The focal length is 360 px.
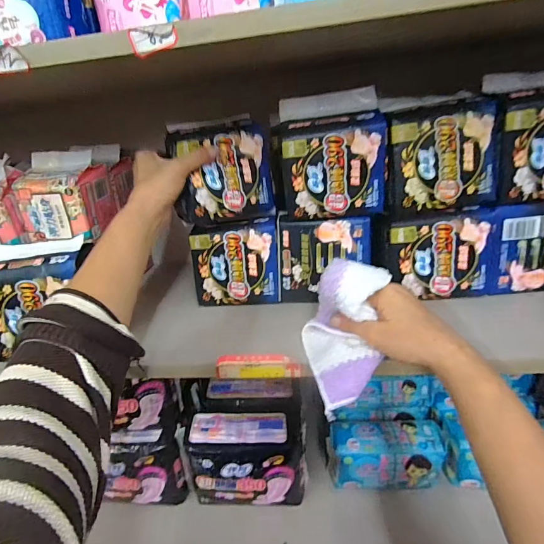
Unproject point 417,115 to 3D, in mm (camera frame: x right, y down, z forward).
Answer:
(155, -172, 393)

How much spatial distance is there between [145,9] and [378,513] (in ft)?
2.382

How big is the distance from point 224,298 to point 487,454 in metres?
0.306

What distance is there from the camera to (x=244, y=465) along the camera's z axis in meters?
0.523

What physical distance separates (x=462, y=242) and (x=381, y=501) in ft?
1.326

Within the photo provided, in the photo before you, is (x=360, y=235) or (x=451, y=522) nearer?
(x=360, y=235)

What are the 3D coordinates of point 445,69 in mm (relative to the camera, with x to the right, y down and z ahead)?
(205, -246, 434)

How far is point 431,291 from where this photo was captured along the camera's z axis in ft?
1.522

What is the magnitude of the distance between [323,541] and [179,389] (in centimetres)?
28.4

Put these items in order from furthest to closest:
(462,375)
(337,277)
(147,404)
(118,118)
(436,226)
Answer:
(118,118), (147,404), (436,226), (337,277), (462,375)

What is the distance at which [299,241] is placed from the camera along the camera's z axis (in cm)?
45.2

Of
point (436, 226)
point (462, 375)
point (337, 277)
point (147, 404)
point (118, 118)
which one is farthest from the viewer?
point (118, 118)

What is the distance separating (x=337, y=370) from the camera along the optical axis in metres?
0.344

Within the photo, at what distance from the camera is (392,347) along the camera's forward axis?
0.358 m

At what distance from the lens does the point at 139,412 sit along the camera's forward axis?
51.8 cm

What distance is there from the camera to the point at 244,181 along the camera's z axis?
42.4 centimetres

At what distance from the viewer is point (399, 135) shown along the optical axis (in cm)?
39.6

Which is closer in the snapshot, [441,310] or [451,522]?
[441,310]

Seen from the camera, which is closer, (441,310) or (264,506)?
(441,310)

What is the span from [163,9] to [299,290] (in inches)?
14.42

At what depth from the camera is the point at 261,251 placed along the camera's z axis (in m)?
0.458

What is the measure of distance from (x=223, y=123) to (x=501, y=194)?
0.325 meters

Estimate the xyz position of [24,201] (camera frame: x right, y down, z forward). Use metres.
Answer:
(-0.321, -0.092, 0.422)
